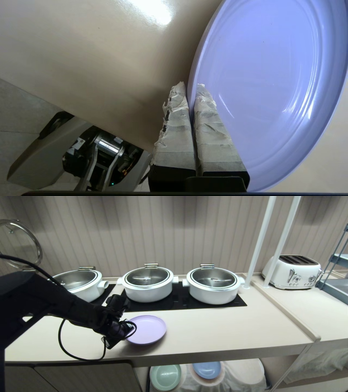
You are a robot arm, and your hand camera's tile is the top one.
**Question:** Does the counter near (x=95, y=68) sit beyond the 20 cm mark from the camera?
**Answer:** No.

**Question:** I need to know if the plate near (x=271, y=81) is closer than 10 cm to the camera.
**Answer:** No.

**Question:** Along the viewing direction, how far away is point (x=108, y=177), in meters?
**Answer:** 0.806

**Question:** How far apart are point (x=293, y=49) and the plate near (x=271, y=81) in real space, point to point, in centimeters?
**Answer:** 3.9

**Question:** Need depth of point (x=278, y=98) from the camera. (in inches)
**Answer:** 7.5

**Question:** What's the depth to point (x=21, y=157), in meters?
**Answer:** 0.777

